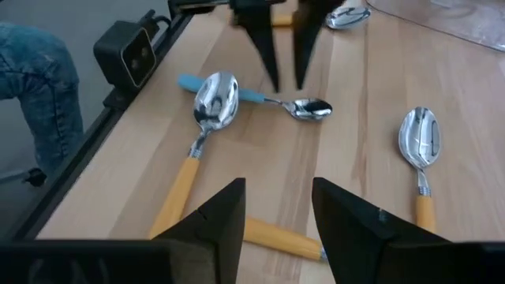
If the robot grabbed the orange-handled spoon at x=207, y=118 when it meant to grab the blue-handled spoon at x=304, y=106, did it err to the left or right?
Left
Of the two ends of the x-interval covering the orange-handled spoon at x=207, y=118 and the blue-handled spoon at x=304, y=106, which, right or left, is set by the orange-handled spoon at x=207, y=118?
Left
